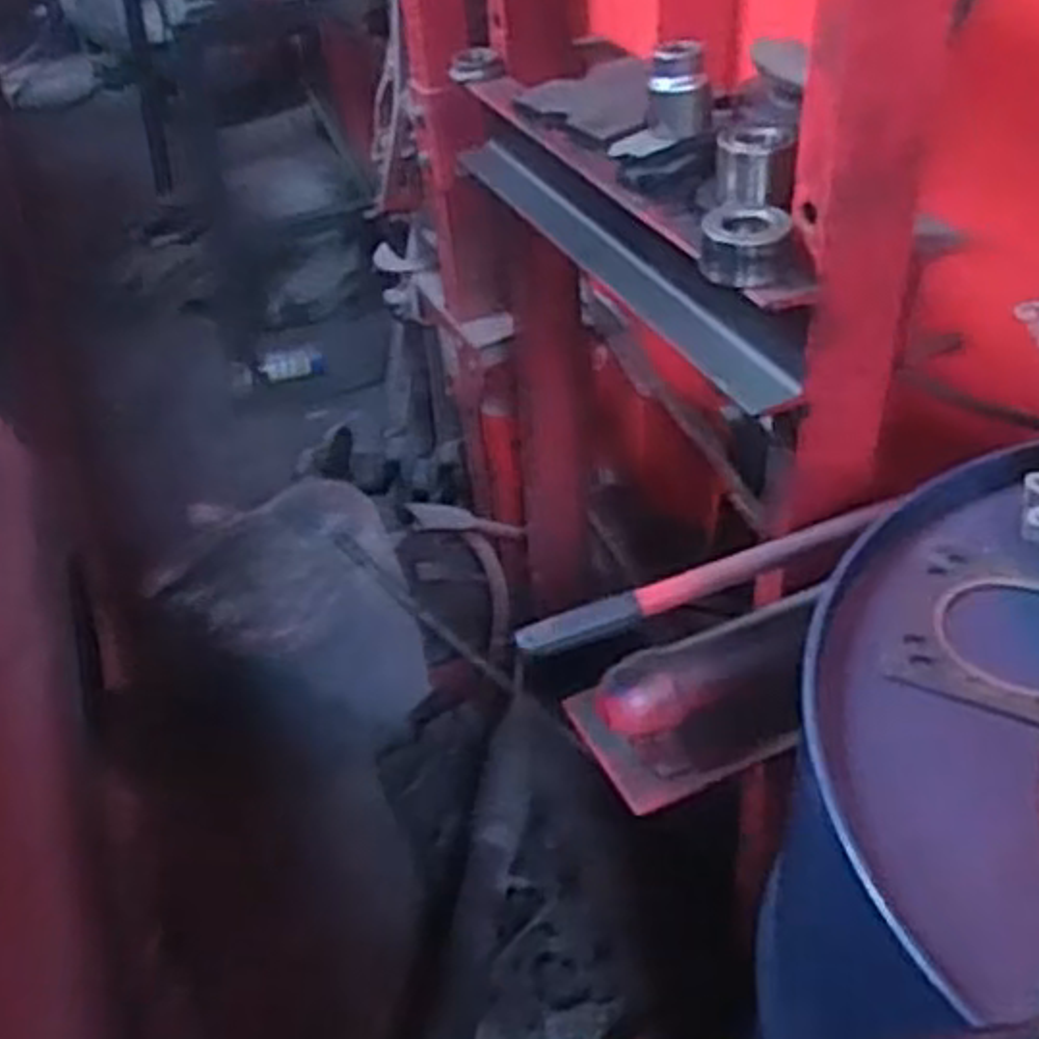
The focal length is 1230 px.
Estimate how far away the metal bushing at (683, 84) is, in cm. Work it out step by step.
Opposite edges: (679, 40), (679, 141)
Physical span ≈ 8.1 cm
Apparent span = 141 - 40 = 101 px
Distance from the camera = focal length * physical span / apparent span = 1230 * 8.1 / 101 = 98.6 cm
